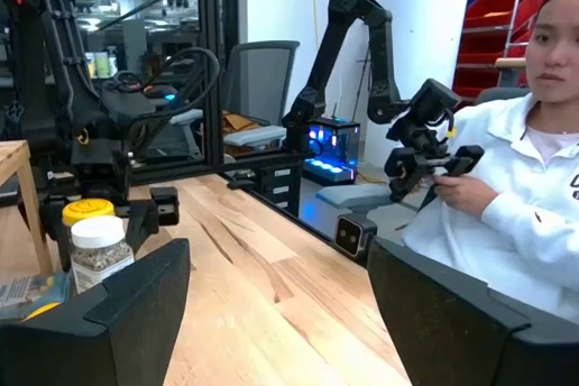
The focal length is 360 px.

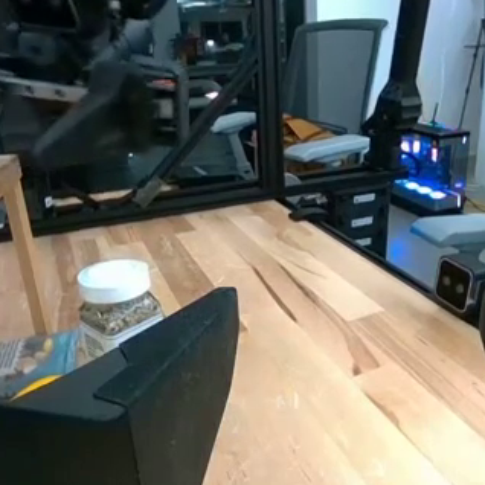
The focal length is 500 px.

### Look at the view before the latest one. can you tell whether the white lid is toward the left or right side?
Left

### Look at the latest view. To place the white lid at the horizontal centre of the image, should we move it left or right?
Right

